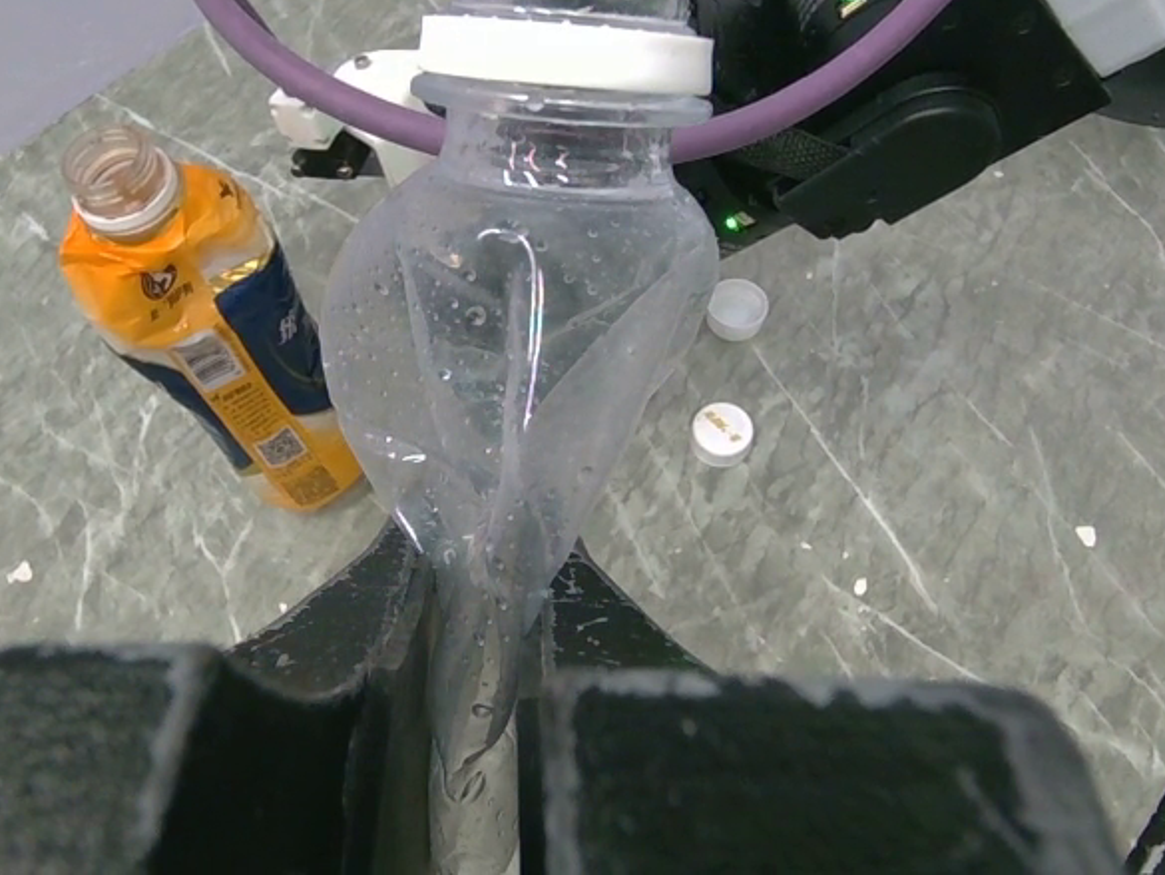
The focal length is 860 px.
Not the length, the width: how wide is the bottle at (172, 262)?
6.4cm
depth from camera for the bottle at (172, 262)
27.3cm
